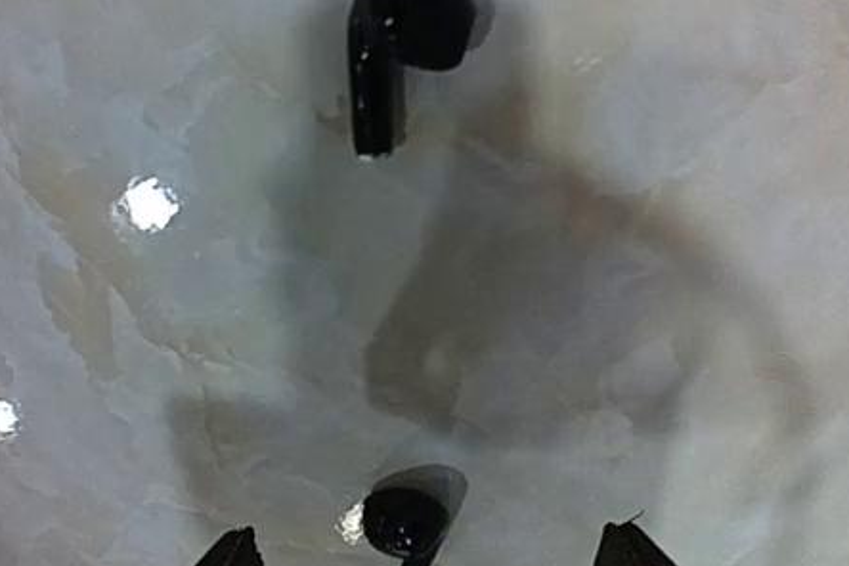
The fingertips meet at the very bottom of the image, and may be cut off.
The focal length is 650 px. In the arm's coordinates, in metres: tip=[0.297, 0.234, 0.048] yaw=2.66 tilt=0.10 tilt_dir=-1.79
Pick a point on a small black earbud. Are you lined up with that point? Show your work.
Small black earbud: pixel (408, 521)
Where the gripper would land: (431, 433)
Gap right in the picture ≈ -0.005 m
Gap up in the picture ≈ -0.017 m
Picture right, in the arm's axes = (cos(yaw), sin(yaw)) = (cos(2.66), sin(2.66)) = (-0.886, 0.463)
Picture up, in the arm's axes = (-sin(yaw), cos(yaw)) = (-0.463, -0.886)
Move = gap right * picture right + gap up * picture up = -0.005 * (-0.886, 0.463) + (-0.017) * (-0.463, -0.886) = (0.012, 0.013) m
New position = tip + move = (0.297, 0.234) + (0.012, 0.013) = (0.309, 0.247) m
Distance to move = sqrt(0.012^2 + 0.013^2) = 0.018 m
Lined up (within 0.02 m)? 0.018 < 0.02, so yes
